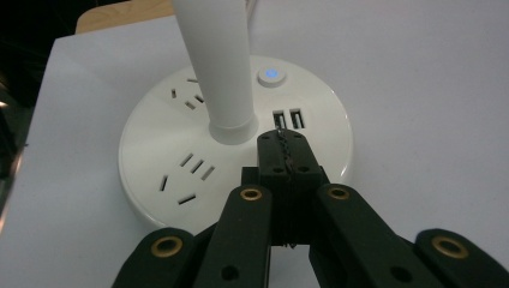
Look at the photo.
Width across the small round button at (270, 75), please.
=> 1.5 cm
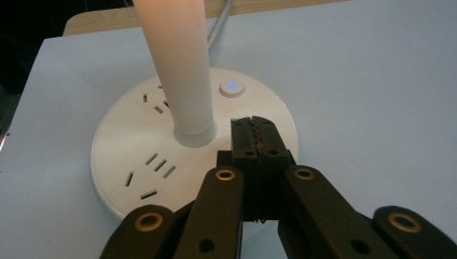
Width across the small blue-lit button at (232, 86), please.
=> 1.5 cm
